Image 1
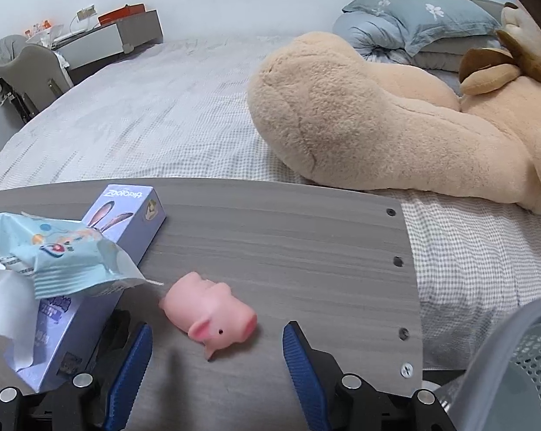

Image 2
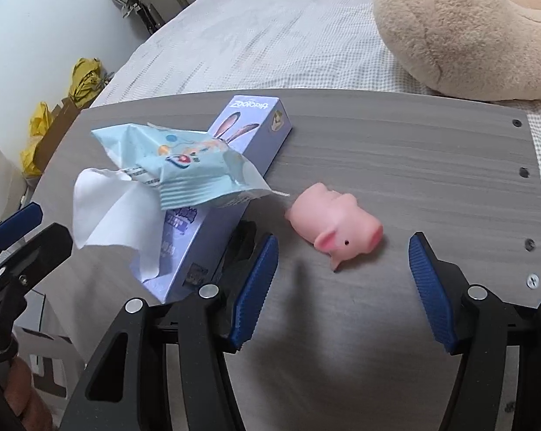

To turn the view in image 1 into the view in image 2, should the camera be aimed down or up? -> down
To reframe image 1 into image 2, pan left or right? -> left
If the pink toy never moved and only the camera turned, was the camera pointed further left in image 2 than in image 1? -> yes
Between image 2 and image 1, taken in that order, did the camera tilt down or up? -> up
